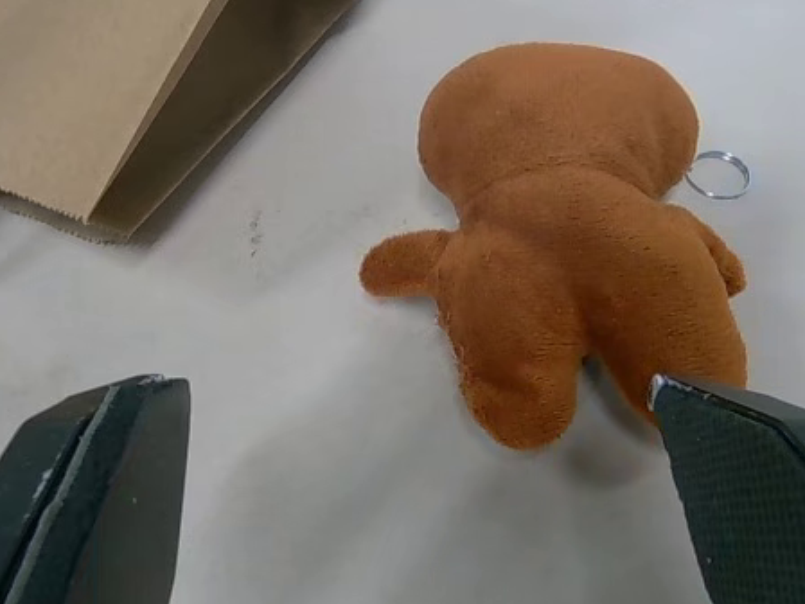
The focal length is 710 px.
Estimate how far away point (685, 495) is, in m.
0.095
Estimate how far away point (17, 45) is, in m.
0.195
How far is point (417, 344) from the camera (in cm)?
17.6
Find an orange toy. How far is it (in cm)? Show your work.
Position in the image: (554, 144)
Opposite edges: (370, 292), (663, 204)
Size in pixels = sqrt((663 - 370)^2 + (292 - 204)^2) = 306 px
Real size ≈ 7.1 cm
Distance = focal length * real size / size in pixels = 710 * 7.1 / 306 = 16.5 cm
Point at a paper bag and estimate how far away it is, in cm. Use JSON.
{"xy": [61, 45], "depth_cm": 19.1}
